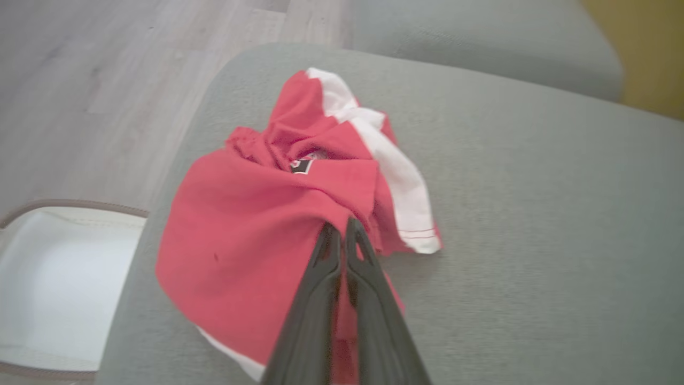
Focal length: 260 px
- the grey cushion seen at [534, 213] distance from pixel [529, 344]: 11.3 cm.
- d(pixel [94, 166], pixel [420, 168]): 77.4 cm.
